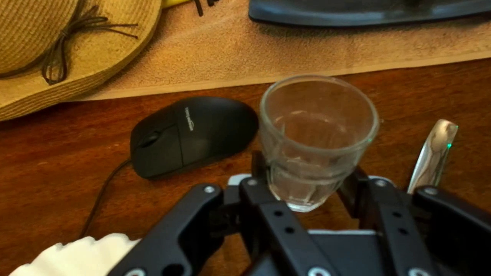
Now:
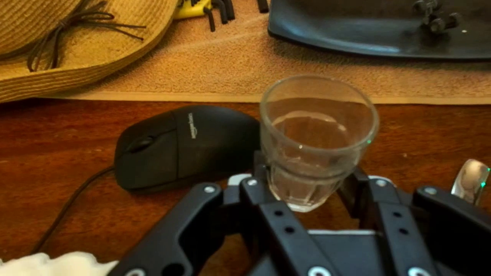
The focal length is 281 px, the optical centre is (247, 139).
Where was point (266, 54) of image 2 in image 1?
[252, 35]
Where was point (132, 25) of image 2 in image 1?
[125, 24]
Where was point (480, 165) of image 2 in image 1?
[449, 124]
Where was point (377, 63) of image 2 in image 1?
[358, 31]
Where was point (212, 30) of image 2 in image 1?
[200, 14]
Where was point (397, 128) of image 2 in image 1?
[376, 95]
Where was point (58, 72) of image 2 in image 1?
[70, 82]
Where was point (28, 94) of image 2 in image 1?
[50, 103]
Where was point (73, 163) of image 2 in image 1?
[98, 158]
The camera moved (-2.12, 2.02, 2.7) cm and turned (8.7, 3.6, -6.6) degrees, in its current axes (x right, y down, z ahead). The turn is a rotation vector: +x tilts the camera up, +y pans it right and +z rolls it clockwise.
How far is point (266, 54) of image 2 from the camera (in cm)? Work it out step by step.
Same point in image 1: (252, 35)
Lens distortion: small
Without the rotation = (252, 35) rotated by (-8.7, -3.6, 6.6) degrees = (244, 81)
Shift in y = 81 - 54 = 27 px
Pixels from centre = 81 - 139 = -58 px
Depth = (focal length * move down - pixels from centre * move ahead) / shift = (281 * 2.02 - (-58) * 2.7) / 27 = (567.62 - (-156.6)) / 27 = 724.22 / 27 = 26.8 cm
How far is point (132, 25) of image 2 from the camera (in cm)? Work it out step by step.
Same point in image 1: (125, 24)
Lens distortion: small
Without the rotation = (125, 24) rotated by (-8.7, -3.6, 6.6) degrees = (122, 55)
Shift in y = 55 - 25 = 30 px
Pixels from centre = 55 - 139 = -84 px
Depth = (focal length * move down - pixels from centre * move ahead) / shift = (281 * 2.02 - (-84) * 2.7) / 30 = (567.62 - (-226.8)) / 30 = 794.42 / 30 = 26.5 cm
